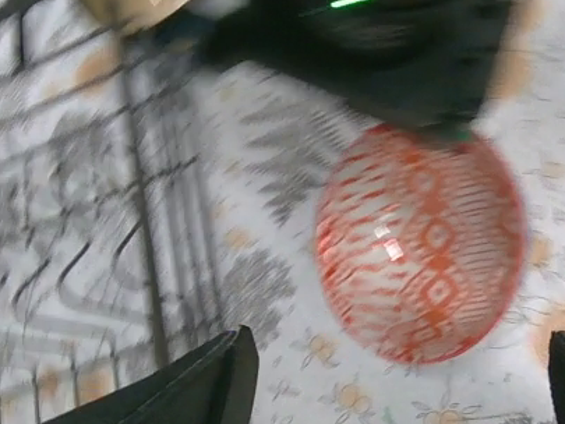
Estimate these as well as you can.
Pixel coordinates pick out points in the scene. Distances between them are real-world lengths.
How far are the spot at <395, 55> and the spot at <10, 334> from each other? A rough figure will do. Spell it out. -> thirty-nine centimetres
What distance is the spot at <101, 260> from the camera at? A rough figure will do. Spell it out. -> forty-five centimetres
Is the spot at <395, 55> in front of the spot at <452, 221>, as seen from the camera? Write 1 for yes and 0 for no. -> 1
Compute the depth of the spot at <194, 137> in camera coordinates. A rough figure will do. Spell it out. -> forty-five centimetres
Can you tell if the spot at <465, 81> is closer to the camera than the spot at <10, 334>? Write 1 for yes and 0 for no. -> 1
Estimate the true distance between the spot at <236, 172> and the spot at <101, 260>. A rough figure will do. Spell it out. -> twelve centimetres
